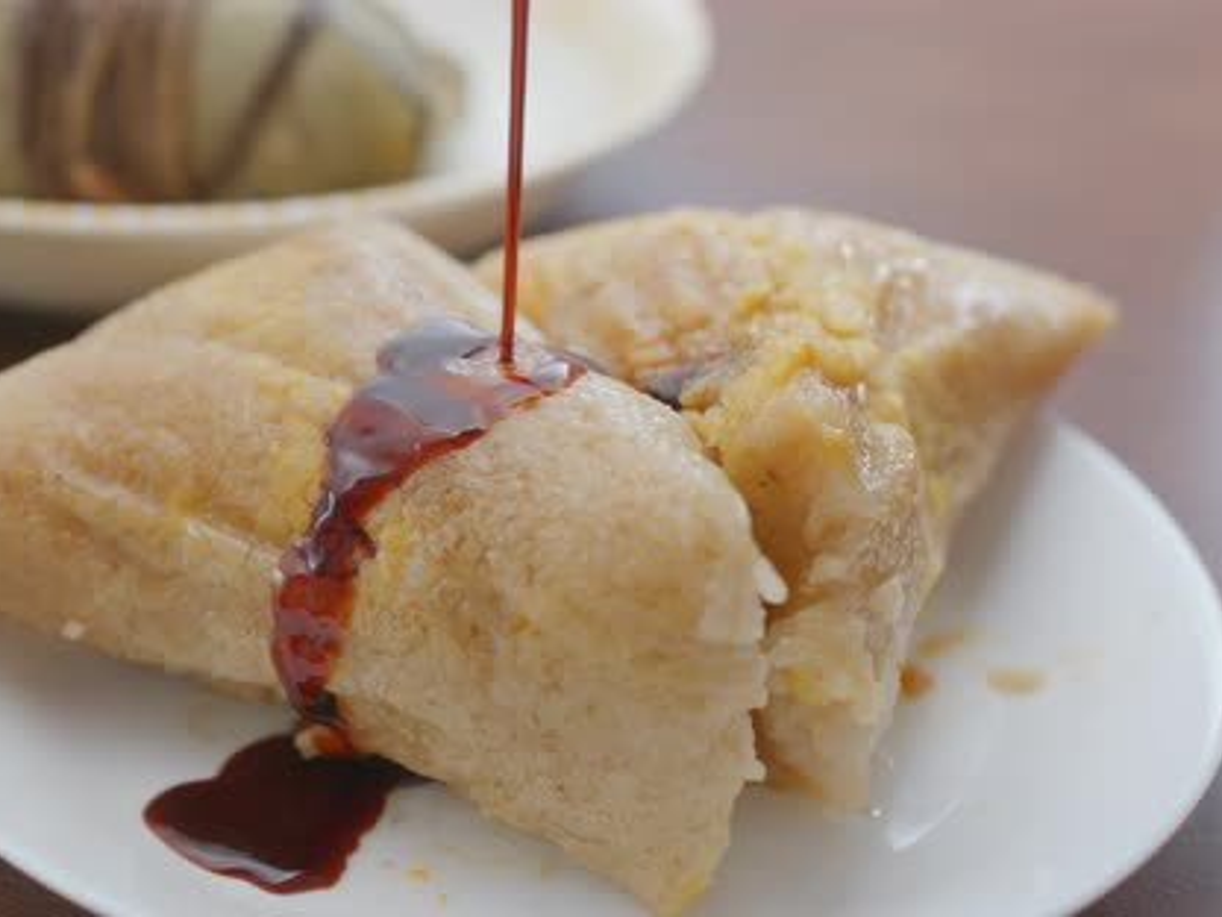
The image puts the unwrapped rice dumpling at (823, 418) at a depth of 25 cm.
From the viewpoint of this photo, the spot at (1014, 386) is 29 cm away.
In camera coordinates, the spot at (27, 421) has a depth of 27 cm.
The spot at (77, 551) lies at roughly 26 cm from the camera.
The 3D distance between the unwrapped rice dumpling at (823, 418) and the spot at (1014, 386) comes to 5 cm.
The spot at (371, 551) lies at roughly 25 cm from the camera.
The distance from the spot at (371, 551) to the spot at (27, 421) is 4 cm.
